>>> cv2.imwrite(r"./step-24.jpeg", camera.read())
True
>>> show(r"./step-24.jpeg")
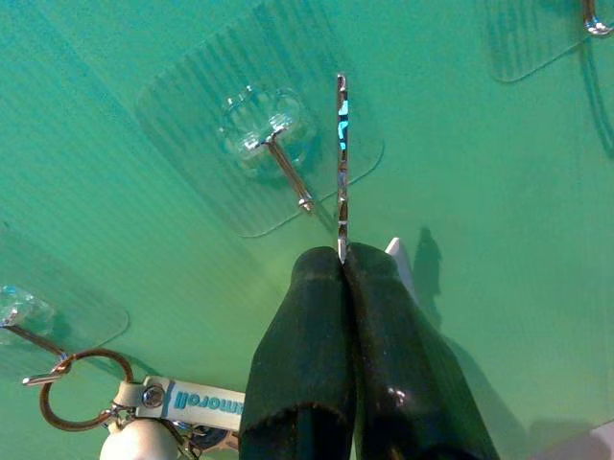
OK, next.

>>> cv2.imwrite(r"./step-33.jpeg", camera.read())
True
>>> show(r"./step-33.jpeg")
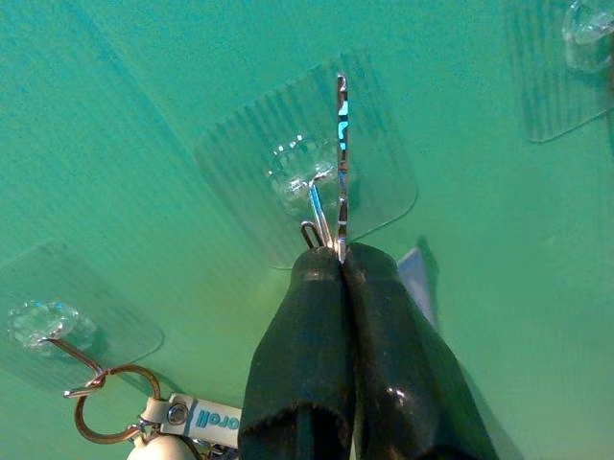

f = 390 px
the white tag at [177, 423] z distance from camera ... 14.7 cm
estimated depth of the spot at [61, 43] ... 8.9 cm
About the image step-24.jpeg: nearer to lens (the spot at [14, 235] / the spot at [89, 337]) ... The spot at [14, 235]
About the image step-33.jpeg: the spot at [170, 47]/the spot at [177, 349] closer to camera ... The spot at [170, 47]
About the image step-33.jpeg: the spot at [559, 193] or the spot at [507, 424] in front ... The spot at [559, 193]
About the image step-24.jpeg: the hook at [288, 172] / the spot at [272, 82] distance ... 2.5 cm
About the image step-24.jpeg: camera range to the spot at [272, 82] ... 10.2 cm
